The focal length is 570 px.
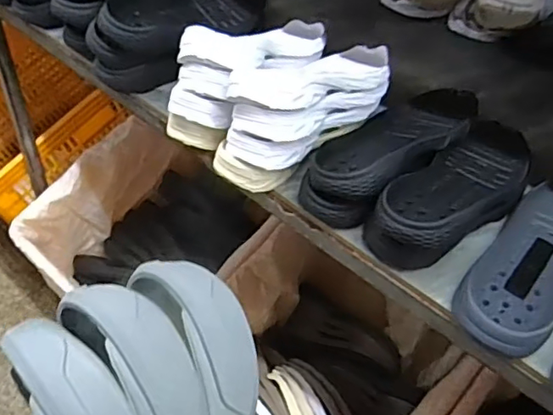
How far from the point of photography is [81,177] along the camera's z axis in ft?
4.251

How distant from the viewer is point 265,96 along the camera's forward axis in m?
0.598

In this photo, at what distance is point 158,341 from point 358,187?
37.6 cm

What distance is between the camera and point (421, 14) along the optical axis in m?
1.008

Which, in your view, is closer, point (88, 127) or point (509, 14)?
point (509, 14)

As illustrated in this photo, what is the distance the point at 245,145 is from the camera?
2.122 ft

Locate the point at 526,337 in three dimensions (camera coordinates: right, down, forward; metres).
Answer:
(0.236, 0.123, 0.537)

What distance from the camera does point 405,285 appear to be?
61.2cm

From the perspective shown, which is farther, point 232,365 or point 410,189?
point 410,189

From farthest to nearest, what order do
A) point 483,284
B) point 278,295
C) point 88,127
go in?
point 88,127 > point 278,295 > point 483,284

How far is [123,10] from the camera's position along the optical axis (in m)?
0.750

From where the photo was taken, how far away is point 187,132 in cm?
70.7

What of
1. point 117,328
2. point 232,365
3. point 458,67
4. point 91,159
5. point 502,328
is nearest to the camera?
point 117,328

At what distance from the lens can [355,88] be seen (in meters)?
0.696

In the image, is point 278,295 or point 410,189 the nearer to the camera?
point 410,189

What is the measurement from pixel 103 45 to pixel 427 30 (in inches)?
22.43

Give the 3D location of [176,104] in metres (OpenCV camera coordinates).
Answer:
(-0.123, -0.126, 0.697)

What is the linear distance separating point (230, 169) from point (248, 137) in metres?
0.049

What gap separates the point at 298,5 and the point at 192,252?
2.071 feet

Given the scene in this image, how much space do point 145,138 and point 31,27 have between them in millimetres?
487

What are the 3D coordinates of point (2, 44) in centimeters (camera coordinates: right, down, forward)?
(-53.8, -31.9, 110.7)

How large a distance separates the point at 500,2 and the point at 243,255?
2.155ft

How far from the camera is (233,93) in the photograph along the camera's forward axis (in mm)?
610
